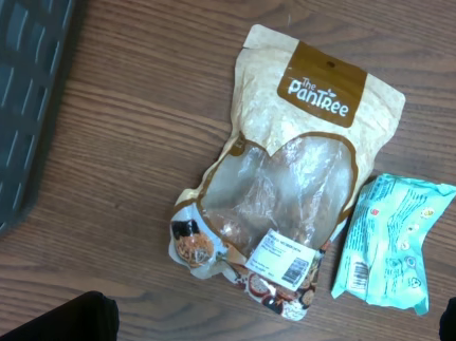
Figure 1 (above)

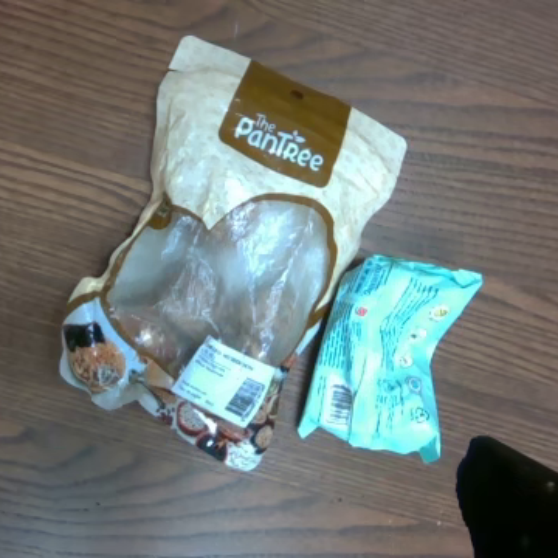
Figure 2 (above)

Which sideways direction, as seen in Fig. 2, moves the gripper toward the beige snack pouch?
Left.
